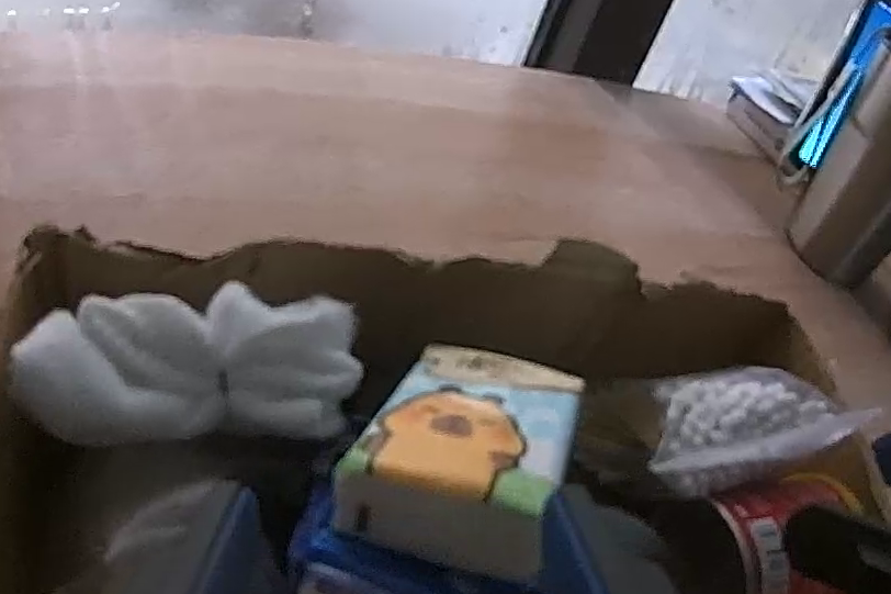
the white cloth at (113,370) span across (meters): 0.032
the white cloth at (113,370) depth from viewpoint (meters): 0.146
